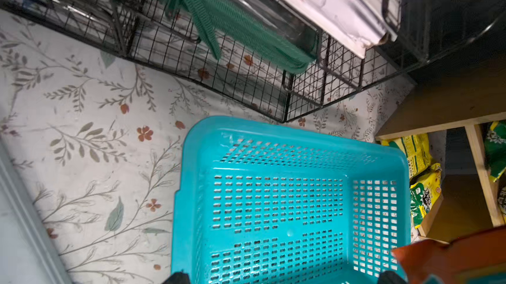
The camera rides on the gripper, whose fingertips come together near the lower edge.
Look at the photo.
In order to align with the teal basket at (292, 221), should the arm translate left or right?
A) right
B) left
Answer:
A)
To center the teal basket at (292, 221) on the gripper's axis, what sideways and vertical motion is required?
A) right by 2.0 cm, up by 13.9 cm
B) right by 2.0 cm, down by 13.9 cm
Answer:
B)
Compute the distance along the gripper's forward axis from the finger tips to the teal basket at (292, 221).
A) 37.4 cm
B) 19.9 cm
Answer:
B)
